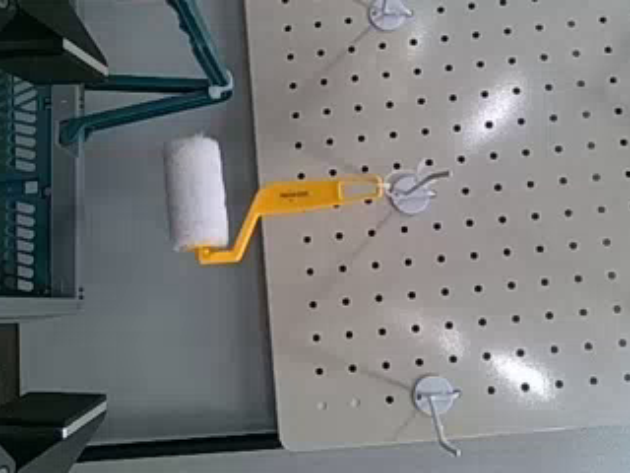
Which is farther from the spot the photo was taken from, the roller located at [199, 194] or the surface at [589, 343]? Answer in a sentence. My answer is the surface at [589, 343].
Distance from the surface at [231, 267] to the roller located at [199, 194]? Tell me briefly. About 124 mm apart.
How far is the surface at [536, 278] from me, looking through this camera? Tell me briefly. Maybe 368 mm.
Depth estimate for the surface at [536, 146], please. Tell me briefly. Estimated at 379 mm.
